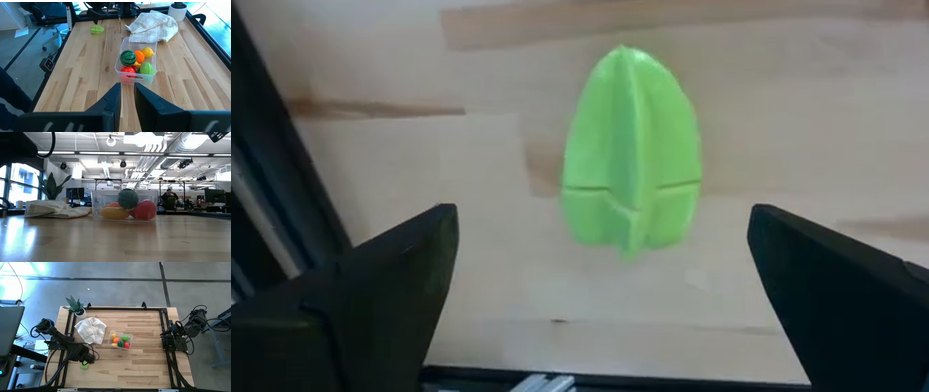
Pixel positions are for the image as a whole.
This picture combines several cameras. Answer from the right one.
[INFO] left-right and up-down from the gripper axis to the light green ribbed toy fruit near x=631, y=153 (cm): right by 0.9 and up by 0.4
[INFO] remaining stroke from the fingertips to the light green ribbed toy fruit near x=631, y=153 (cm): 4.1
